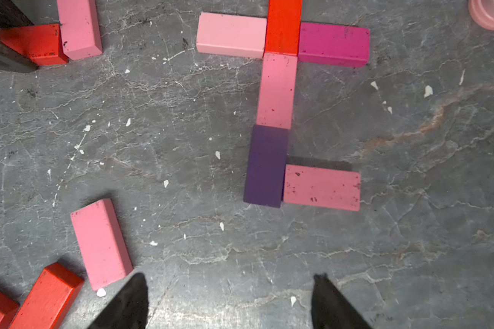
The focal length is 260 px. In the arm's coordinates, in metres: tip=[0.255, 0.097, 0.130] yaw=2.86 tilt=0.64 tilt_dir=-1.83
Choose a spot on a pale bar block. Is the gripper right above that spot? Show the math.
Pale bar block: pixel (231, 35)
Spot straight below the gripper: (237, 232)
Offset right in the image ≈ -0.005 m
Offset up in the image ≈ 0.158 m
Image right, in the arm's axes = (cos(yaw), sin(yaw)) = (cos(2.86), sin(2.86)) = (-0.961, 0.278)
Image up, in the arm's axes = (-sin(yaw), cos(yaw)) = (-0.278, -0.961)
Move = offset right × image right + offset up × image up = -0.005 × (-0.961, 0.278) + 0.158 × (-0.278, -0.961) = (-0.039, -0.153) m
Target = tip + move = (0.255, 0.097) + (-0.039, -0.153) = (0.216, -0.056) m
Distance to move = √((-0.039)² + (-0.153)²) = 0.158 m
Lined up (within 0.02 m)? 0.158 ≥ 0.02, so no
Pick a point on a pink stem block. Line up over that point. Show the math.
Pink stem block: pixel (276, 92)
Spot straight below the gripper: (237, 232)
Offset right in the image ≈ 0.032 m
Offset up in the image ≈ 0.109 m
Image right, in the arm's axes = (cos(yaw), sin(yaw)) = (cos(2.86), sin(2.86)) = (-0.961, 0.278)
Image up, in the arm's axes = (-sin(yaw), cos(yaw)) = (-0.278, -0.961)
Move = offset right × image right + offset up × image up = 0.032 × (-0.961, 0.278) + 0.109 × (-0.278, -0.961) = (-0.061, -0.096) m
Target = tip + move = (0.255, 0.097) + (-0.061, -0.096) = (0.194, 0.001) m
Distance to move = √((-0.061)² + (-0.096)²) = 0.114 m
Lined up before moving (within 0.02 m)? 0.114 ≥ 0.02, so no
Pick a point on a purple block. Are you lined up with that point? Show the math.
Purple block: pixel (266, 167)
Spot straight below the gripper: (237, 232)
Offset right in the image ≈ 0.024 m
Offset up in the image ≈ 0.051 m
Image right, in the arm's axes = (cos(yaw), sin(yaw)) = (cos(2.86), sin(2.86)) = (-0.961, 0.278)
Image up, in the arm's axes = (-sin(yaw), cos(yaw)) = (-0.278, -0.961)
Move = offset right × image right + offset up × image up = 0.024 × (-0.961, 0.278) + 0.051 × (-0.278, -0.961) = (-0.037, -0.042) m
Target = tip + move = (0.255, 0.097) + (-0.037, -0.042) = (0.218, 0.055) m
Distance to move = √((-0.037)² + (-0.042)²) = 0.056 m
Lined up (within 0.02 m)? 0.056 ≥ 0.02, so no
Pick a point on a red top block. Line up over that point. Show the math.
Red top block: pixel (283, 21)
Spot straight below the gripper: (237, 232)
Offset right in the image ≈ 0.040 m
Offset up in the image ≈ 0.170 m
Image right, in the arm's axes = (cos(yaw), sin(yaw)) = (cos(2.86), sin(2.86)) = (-0.961, 0.278)
Image up, in the arm's axes = (-sin(yaw), cos(yaw)) = (-0.278, -0.961)
Move = offset right × image right + offset up × image up = 0.040 × (-0.961, 0.278) + 0.170 × (-0.278, -0.961) = (-0.086, -0.152) m
Target = tip + move = (0.255, 0.097) + (-0.086, -0.152) = (0.169, -0.055) m
Distance to move = √((-0.086)² + (-0.152)²) = 0.175 m
Lined up before moving (within 0.02 m)? 0.175 ≥ 0.02, so no
